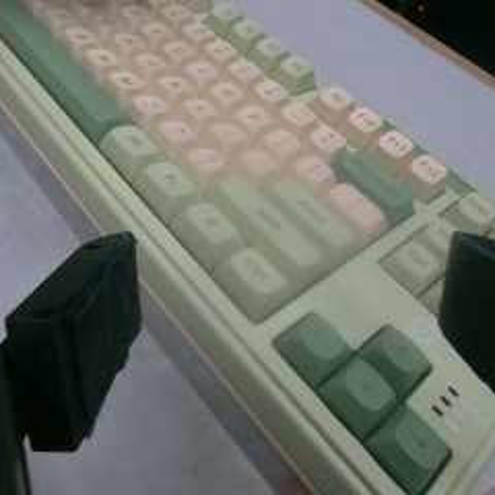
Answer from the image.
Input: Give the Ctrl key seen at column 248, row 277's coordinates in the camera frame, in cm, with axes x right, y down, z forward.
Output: (-0.2, 0.9, 14.2)
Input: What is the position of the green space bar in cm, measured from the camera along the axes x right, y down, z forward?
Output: (-6.3, -5.4, 17.5)
